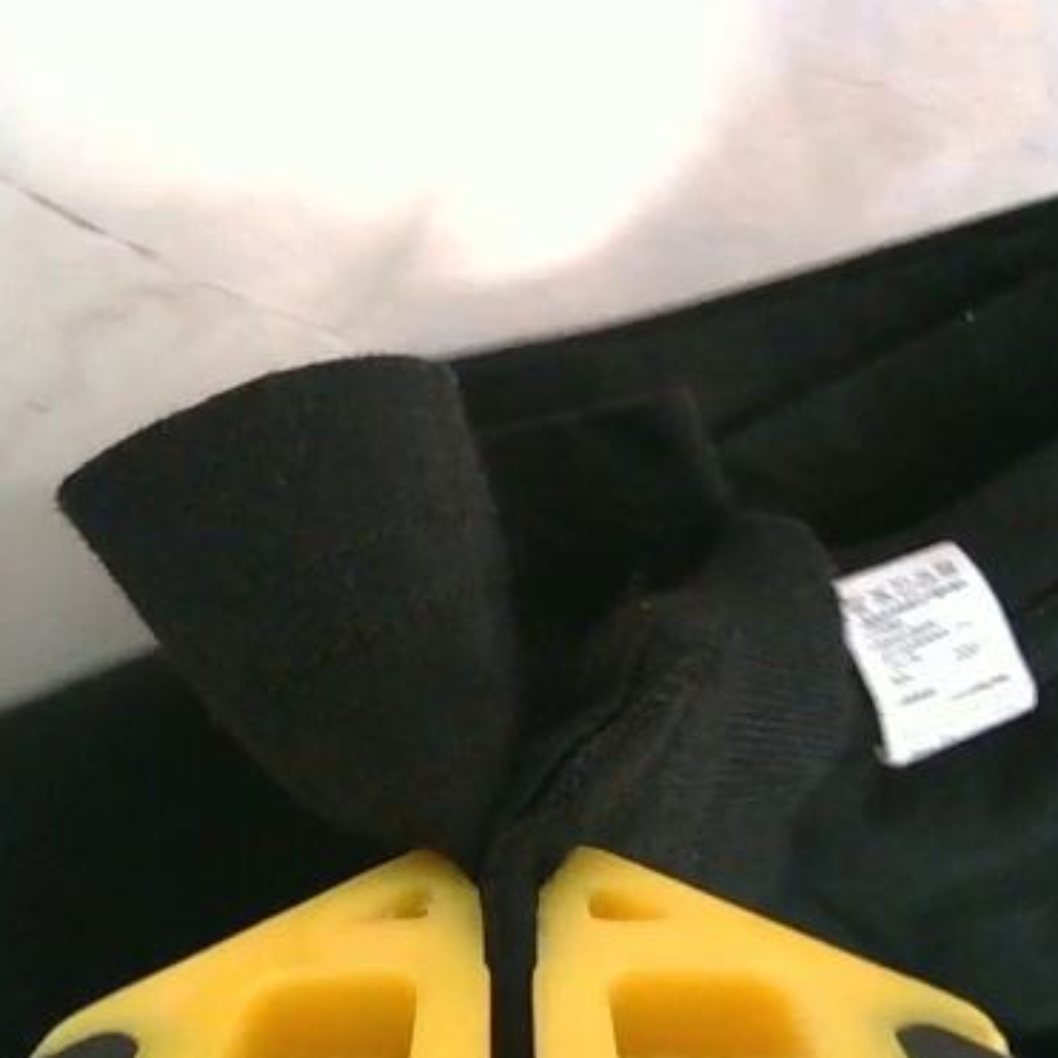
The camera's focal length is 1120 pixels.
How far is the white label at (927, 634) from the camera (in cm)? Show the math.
Actual size ≈ 2.8 cm
Endpoints: (900, 556), (964, 739)
Size in the image = sqrt((964 - 900)^2 + (739 - 556)^2) = 194 px
Distance = focal length * actual size / size in the image = 1120 * 2.8 / 194 = 16.2 cm
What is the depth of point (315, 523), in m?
0.091
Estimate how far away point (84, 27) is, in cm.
15.3
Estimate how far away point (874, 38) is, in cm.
27.3
